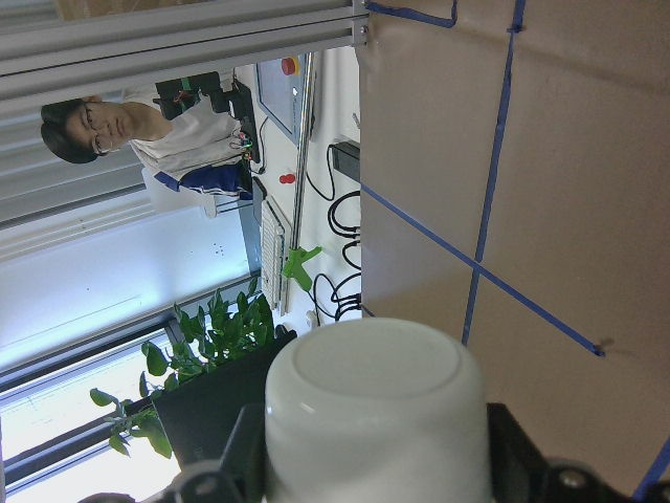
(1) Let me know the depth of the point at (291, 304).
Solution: Along the camera's viewing axis, the point at (291, 304) is 1448mm out.
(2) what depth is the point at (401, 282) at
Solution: Relative to the camera, the point at (401, 282) sits at a depth of 714mm.
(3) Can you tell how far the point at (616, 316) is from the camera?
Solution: The point at (616, 316) is at a depth of 420mm.
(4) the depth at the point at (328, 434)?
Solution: From the lens, the point at (328, 434) is about 107mm away.
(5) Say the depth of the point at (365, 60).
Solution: The estimated depth of the point at (365, 60) from the camera is 601mm.
